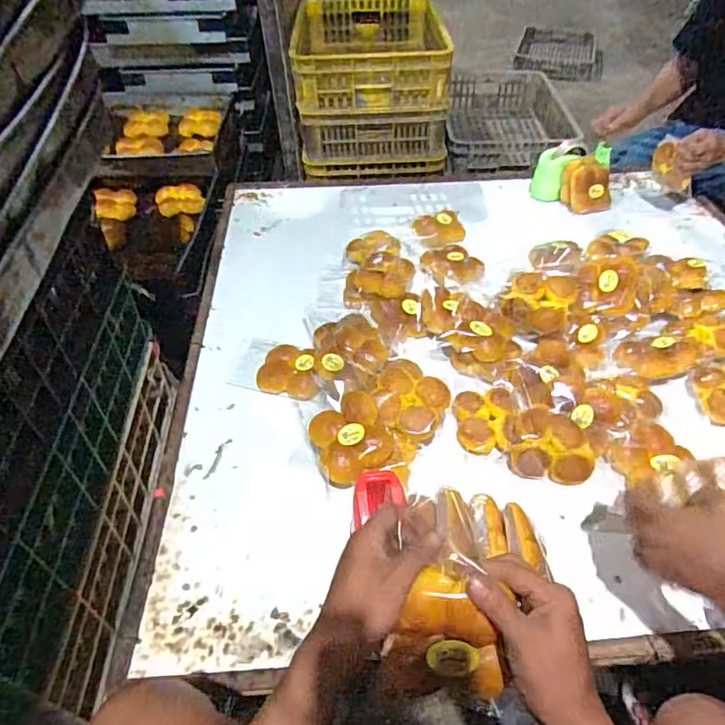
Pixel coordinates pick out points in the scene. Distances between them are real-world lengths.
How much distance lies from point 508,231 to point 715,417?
648 mm

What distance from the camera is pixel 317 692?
0.36 m

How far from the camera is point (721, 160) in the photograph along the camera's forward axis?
1394 mm

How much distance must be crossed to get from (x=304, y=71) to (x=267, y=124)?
369 mm

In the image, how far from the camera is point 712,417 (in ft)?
2.76

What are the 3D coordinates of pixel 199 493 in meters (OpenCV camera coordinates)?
(-0.248, 0.200, 0.811)

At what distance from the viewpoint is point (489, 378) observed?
0.91m

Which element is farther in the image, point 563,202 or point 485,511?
point 563,202

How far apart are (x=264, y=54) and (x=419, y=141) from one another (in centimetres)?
54.3

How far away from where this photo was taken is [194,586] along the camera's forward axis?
0.71m

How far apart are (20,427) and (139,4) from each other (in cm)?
148.1

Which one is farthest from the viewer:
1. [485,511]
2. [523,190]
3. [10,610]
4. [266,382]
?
[523,190]

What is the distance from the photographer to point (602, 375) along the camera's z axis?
919 mm

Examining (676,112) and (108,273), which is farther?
(676,112)

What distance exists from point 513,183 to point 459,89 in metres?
0.94

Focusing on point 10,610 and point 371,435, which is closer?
point 10,610

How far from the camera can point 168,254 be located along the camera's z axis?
1.22m

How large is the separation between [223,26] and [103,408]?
1.37 metres

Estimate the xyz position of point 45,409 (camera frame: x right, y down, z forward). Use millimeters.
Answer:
(-322, 48, 548)

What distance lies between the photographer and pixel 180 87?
5.373ft

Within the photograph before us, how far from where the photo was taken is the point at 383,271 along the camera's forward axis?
3.550 feet

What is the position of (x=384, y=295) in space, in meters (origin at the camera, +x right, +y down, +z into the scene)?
(0.045, -0.133, 1.061)

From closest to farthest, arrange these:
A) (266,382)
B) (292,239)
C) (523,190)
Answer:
1. (266,382)
2. (292,239)
3. (523,190)
